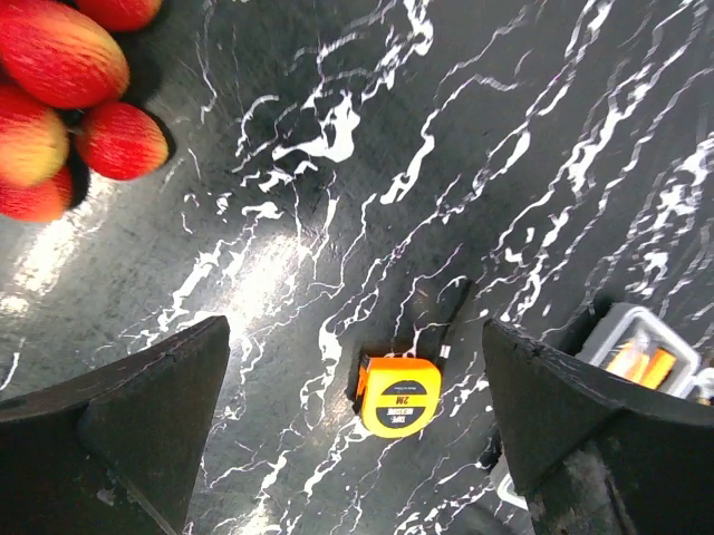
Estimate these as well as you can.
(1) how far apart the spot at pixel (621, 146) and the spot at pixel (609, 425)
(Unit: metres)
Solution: 0.323 m
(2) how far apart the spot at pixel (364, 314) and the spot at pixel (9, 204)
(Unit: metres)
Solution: 0.204 m
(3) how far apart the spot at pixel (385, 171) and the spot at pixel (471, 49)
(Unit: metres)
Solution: 0.093 m
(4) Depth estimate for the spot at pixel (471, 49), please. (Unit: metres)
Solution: 0.271 m
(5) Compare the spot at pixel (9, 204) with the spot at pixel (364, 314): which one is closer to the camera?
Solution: the spot at pixel (9, 204)
